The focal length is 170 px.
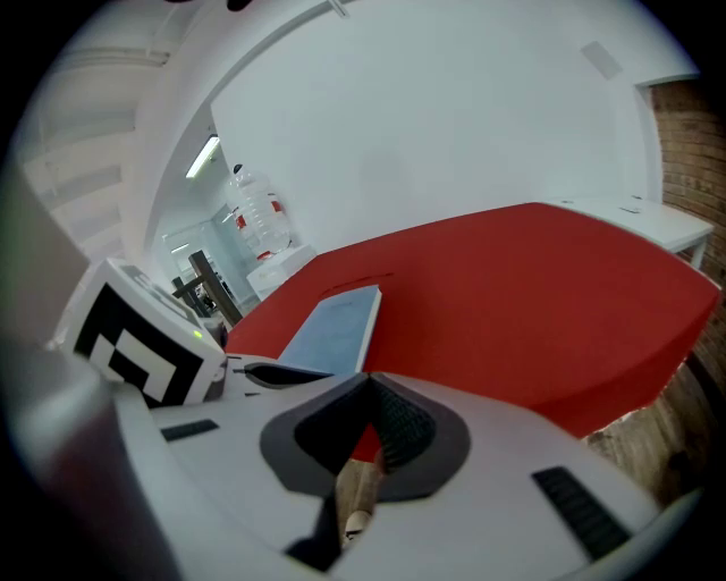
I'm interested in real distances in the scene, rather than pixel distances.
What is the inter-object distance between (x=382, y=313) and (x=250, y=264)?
4.738 meters

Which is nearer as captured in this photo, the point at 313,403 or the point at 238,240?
the point at 313,403

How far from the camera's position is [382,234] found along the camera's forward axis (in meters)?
0.830

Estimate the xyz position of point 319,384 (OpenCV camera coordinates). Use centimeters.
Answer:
(-2.5, 5.1, 8.3)

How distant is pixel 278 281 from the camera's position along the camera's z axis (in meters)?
0.775

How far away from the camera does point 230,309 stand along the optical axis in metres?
1.788

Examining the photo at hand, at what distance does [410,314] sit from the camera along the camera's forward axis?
25.3 cm

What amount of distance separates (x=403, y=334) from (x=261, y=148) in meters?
1.162

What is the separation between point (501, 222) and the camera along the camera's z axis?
45.5 cm

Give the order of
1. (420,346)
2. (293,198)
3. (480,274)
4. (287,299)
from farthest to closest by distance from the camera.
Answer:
(293,198) → (287,299) → (480,274) → (420,346)

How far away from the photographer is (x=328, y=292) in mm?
440

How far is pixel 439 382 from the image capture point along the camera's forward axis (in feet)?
0.485

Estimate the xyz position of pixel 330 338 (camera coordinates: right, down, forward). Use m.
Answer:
(-0.052, 0.071, 0.241)

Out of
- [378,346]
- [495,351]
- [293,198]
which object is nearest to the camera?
[495,351]

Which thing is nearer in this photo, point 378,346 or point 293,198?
point 378,346

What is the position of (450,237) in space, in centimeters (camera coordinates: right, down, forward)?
(26.0, -16.0, 48.6)

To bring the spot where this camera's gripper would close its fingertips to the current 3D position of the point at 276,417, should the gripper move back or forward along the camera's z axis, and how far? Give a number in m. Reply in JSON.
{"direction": "back", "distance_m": 0.055}

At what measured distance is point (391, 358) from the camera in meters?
0.196

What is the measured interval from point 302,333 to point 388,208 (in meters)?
0.691

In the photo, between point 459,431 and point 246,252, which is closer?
point 459,431

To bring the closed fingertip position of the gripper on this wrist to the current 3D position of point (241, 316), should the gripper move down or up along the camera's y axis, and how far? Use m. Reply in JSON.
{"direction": "down", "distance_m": 0.286}

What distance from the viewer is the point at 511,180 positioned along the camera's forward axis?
21.39 inches

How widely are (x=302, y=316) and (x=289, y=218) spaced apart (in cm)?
75.5

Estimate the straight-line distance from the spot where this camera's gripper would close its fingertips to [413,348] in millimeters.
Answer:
112

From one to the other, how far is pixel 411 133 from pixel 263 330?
2.941 ft

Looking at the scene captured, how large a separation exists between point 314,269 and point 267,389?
65.2 cm

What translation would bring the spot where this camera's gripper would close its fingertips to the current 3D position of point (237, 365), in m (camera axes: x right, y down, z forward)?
(-0.096, 0.008, 0.006)
